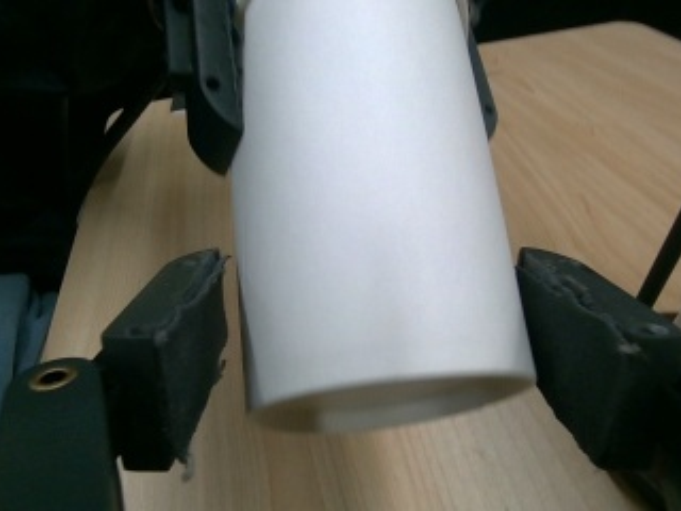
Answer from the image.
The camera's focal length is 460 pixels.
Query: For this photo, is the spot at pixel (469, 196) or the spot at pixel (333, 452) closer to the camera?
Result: the spot at pixel (469, 196)
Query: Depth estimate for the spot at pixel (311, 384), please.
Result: 6.9 cm
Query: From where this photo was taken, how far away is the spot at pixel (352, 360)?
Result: 6.7 cm
